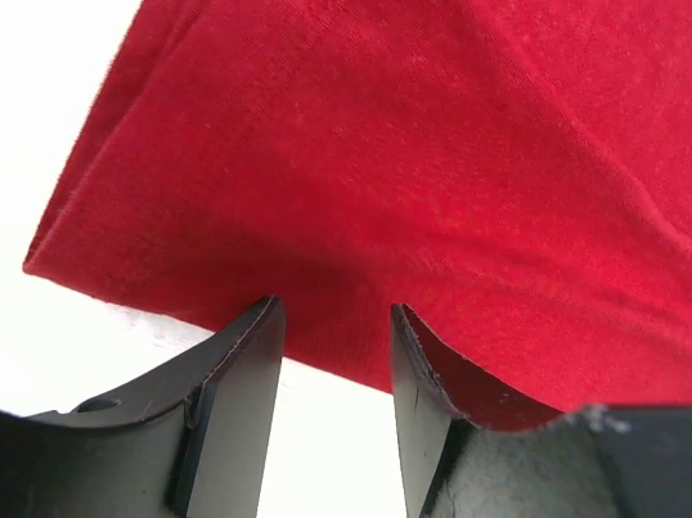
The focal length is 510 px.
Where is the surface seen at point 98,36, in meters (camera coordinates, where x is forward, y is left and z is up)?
(0.119, 0.059, 0.053)

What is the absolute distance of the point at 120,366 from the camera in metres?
0.150

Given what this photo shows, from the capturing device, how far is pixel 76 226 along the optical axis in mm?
129

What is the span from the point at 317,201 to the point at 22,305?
0.084 m

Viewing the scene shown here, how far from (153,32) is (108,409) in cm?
9.1

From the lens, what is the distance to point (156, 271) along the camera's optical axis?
14.1 centimetres

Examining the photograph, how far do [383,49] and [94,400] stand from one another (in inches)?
4.35

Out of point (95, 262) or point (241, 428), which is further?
point (95, 262)

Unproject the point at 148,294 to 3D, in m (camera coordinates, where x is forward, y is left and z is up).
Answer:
(0.142, 0.055, -0.010)

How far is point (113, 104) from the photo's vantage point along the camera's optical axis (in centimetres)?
12.4

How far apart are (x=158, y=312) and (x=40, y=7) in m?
0.081

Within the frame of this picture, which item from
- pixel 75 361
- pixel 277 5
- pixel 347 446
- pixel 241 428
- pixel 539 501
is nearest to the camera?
pixel 539 501

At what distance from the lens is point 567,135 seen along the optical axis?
165 millimetres

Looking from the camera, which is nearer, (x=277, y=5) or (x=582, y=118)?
(x=277, y=5)

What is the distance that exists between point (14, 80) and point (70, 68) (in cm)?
1.2

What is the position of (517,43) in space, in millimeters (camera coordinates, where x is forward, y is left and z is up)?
(150, -52, 65)

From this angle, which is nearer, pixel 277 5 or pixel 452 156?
pixel 277 5

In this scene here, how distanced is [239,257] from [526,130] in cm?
9.8

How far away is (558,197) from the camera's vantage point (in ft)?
0.573

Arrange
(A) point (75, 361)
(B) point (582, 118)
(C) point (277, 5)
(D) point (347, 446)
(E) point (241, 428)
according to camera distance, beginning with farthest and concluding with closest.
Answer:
(D) point (347, 446) → (B) point (582, 118) → (A) point (75, 361) → (C) point (277, 5) → (E) point (241, 428)

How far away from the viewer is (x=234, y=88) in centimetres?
12.9

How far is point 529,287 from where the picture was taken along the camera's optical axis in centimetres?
18.1

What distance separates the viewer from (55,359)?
143mm
